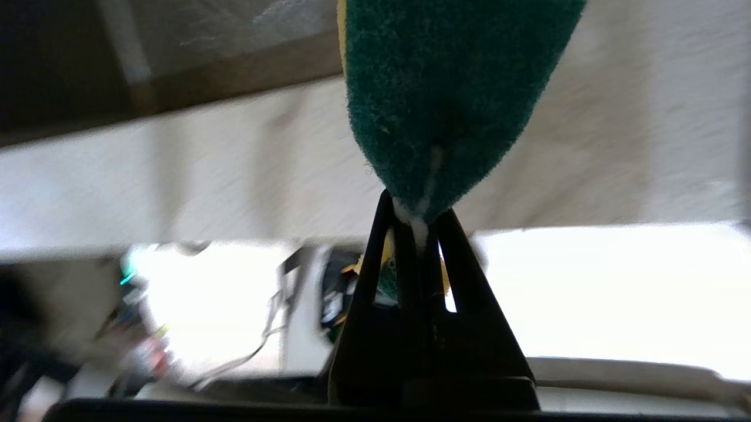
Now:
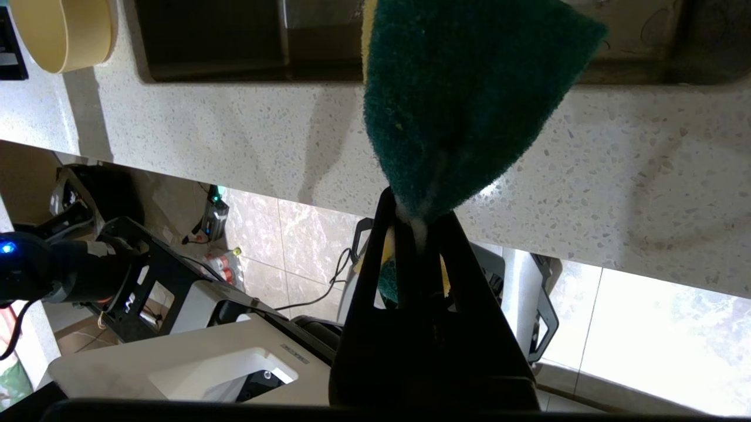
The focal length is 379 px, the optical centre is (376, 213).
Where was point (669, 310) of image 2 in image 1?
[581, 268]
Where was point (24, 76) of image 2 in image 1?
out of view
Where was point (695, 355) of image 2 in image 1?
[612, 302]
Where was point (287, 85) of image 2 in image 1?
[106, 130]
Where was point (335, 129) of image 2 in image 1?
[165, 164]
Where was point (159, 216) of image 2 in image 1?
[62, 317]
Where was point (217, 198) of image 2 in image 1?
[124, 280]
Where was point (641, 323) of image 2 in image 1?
[563, 287]
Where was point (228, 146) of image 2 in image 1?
[65, 210]
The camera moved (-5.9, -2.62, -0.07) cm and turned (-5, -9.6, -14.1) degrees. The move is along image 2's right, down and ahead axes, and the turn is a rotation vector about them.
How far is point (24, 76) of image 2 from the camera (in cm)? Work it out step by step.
In image 1: out of view, so can't triangulate
Depth: about 55.7 cm
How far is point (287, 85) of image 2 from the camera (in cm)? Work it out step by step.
In image 1: (106, 130)
Lens distortion: small
Without the rotation = (106, 130) rotated by (5, 9.6, 14.1) degrees = (215, 52)
Parallax in x = 215 - 287 = -72 px
Pixels from centre = 215 - 376 = -161 px
Depth = (focal length * move right - pixels from centre * move ahead) / parallax = (379 * (-5.9) - (-161) * (-0.07)) / (-72) = (-2236.1 - 11.27) / (-72) = -2247.37 / (-72) = 31.2 cm
